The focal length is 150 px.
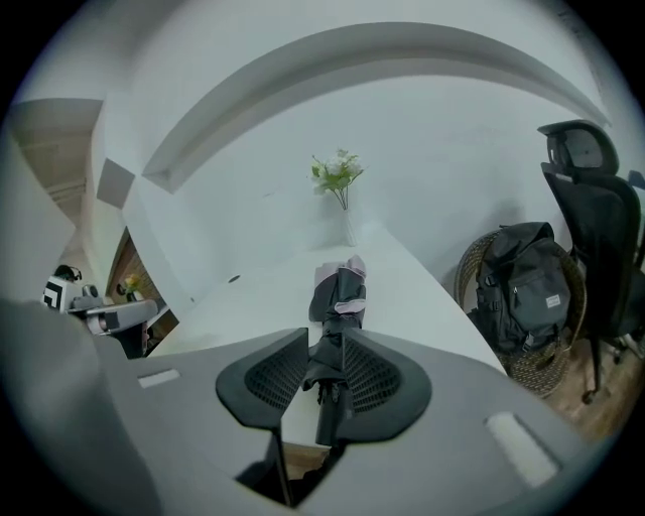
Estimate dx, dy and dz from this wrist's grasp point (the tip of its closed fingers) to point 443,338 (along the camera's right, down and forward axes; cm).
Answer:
(15.1, 4.6, 3.5)

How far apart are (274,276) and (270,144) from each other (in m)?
0.500

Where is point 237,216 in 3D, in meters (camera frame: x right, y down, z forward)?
(-0.391, -0.181, 0.621)

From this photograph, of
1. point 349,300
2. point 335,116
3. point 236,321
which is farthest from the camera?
point 335,116

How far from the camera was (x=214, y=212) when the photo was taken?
2.043 ft

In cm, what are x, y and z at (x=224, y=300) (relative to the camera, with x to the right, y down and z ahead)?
(-35.3, 15.8, 47.1)

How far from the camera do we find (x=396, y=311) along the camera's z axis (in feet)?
0.690

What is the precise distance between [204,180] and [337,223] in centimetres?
65.7

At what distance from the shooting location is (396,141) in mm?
434

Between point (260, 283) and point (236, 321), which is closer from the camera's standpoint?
point (236, 321)

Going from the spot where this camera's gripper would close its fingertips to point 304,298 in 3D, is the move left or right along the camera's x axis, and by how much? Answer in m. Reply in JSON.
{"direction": "left", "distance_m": 0.036}

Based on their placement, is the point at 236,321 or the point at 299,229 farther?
the point at 299,229

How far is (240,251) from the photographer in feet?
2.267

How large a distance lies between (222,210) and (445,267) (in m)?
1.066

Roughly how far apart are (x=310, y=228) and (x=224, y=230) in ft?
1.420

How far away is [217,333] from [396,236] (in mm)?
668

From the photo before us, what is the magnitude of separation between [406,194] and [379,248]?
0.873 feet

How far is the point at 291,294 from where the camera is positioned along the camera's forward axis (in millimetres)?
364

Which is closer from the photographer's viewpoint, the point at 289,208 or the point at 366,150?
the point at 366,150

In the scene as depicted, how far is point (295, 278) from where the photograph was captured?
440mm

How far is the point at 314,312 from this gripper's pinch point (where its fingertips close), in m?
0.112

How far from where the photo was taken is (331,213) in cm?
57.4

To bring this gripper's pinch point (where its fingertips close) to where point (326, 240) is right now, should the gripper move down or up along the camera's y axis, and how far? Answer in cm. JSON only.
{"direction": "up", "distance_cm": 11.9}

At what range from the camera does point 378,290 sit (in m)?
0.271

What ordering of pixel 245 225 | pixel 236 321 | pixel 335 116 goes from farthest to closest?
pixel 245 225 > pixel 335 116 > pixel 236 321

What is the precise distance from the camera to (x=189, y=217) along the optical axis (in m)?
0.648

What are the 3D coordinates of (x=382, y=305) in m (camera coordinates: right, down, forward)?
(0.095, 0.081, 0.233)
